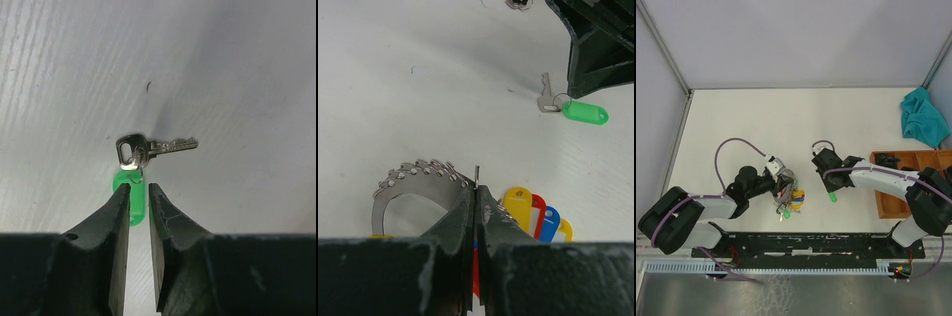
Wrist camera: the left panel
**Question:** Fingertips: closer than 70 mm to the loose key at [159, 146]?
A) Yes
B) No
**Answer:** A

